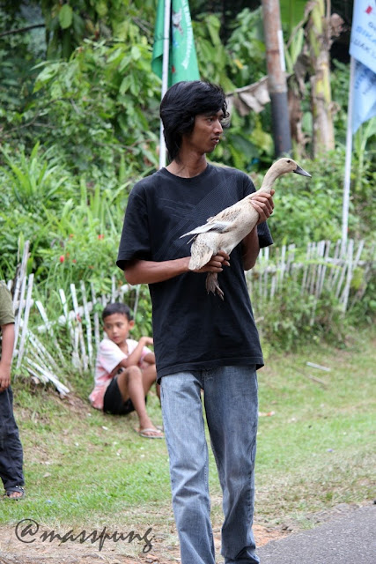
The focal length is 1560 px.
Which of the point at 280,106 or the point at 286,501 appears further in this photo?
the point at 280,106

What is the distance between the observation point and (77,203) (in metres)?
18.1

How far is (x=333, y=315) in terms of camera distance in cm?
1957

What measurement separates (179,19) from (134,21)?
7.37m

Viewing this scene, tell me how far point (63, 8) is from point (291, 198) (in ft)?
14.1

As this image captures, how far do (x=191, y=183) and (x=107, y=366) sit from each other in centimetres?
709

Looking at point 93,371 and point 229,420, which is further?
point 93,371

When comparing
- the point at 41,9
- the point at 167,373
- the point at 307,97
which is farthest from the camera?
the point at 307,97

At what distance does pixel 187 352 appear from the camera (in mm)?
6148

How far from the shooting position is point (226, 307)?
6.24m

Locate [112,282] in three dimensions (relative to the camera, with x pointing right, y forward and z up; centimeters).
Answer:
(-71, 1467, 0)

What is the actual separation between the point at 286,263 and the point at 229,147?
7242 mm

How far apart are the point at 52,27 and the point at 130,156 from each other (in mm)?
2719

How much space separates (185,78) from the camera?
17.2 metres

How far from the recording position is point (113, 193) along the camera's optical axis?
1854 cm

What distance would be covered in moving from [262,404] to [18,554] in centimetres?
870

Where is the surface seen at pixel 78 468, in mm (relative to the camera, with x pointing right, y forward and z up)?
(-780, 11167, -1330)

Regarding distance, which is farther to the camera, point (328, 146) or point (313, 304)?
point (328, 146)

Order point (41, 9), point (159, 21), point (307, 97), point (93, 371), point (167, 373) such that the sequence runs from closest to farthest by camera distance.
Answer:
1. point (167, 373)
2. point (93, 371)
3. point (159, 21)
4. point (41, 9)
5. point (307, 97)

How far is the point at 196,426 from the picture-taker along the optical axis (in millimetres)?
6100

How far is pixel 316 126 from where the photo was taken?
2490 cm

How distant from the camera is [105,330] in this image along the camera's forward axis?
13.7 metres

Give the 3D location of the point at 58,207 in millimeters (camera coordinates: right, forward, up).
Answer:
(-1425, 17212, 819)
